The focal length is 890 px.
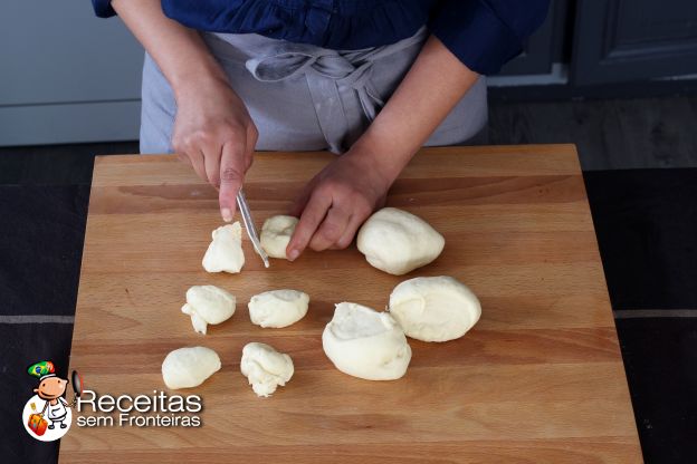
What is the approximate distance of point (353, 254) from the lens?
103 centimetres

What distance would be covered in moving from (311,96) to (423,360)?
404mm

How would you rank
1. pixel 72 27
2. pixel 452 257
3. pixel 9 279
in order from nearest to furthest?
pixel 452 257 → pixel 9 279 → pixel 72 27

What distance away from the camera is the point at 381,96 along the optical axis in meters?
1.17

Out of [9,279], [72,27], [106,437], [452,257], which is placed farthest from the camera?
[72,27]

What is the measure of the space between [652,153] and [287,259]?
142 centimetres

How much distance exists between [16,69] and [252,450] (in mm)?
1488

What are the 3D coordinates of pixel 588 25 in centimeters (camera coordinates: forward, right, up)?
(206, 56, 48)

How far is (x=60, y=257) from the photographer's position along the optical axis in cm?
131

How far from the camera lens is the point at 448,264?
1010 millimetres

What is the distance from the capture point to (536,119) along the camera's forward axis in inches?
88.7

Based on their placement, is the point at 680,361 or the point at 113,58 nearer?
the point at 680,361

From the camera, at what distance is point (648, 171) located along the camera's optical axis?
1.42 m

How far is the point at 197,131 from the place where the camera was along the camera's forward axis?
1.02 m

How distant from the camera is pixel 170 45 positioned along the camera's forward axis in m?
1.10

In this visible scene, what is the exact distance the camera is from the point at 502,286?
0.98m

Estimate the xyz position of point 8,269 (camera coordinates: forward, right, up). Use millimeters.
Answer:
(1286, -492, -54)

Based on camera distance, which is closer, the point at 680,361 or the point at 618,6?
the point at 680,361

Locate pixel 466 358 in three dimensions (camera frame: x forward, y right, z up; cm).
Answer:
(91, 12, -13)

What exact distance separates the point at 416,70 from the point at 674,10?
1.21m

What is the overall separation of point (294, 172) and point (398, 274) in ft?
0.70

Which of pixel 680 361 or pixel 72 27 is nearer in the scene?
pixel 680 361

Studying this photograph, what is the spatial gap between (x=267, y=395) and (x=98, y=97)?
142cm
